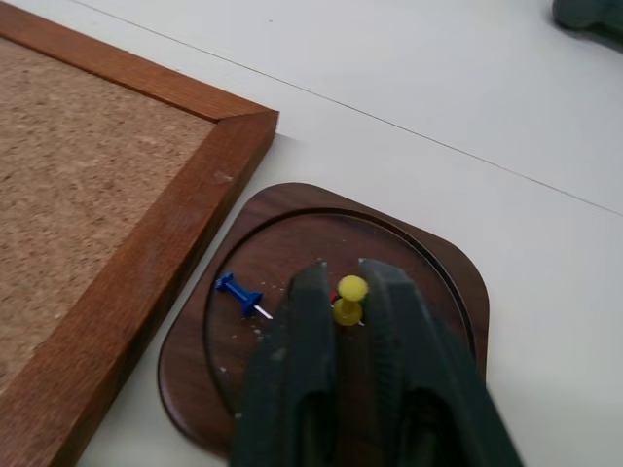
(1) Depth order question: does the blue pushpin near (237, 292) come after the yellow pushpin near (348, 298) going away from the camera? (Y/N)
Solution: Y
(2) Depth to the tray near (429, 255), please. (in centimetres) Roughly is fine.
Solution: 14 centimetres
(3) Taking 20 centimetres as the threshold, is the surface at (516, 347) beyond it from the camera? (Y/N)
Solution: N
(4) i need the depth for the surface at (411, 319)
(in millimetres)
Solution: 72 millimetres
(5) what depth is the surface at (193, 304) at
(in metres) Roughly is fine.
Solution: 0.11 metres
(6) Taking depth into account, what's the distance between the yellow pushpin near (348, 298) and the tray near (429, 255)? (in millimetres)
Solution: 57 millimetres
